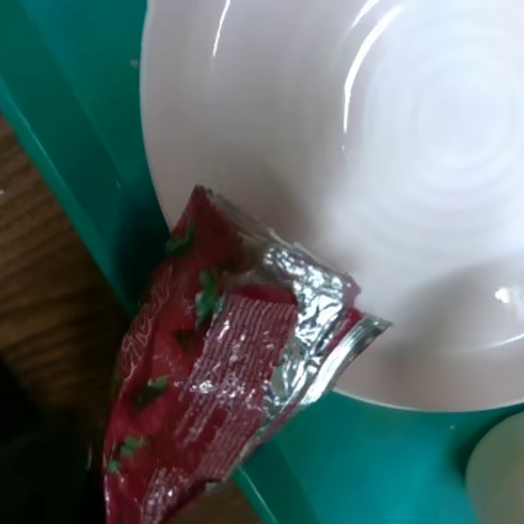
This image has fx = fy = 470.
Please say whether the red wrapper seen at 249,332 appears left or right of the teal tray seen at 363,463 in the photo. left
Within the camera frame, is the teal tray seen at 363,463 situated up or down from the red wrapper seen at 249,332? down
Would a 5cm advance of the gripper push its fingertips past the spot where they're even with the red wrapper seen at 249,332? yes
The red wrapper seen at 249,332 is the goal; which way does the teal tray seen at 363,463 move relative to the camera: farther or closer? closer
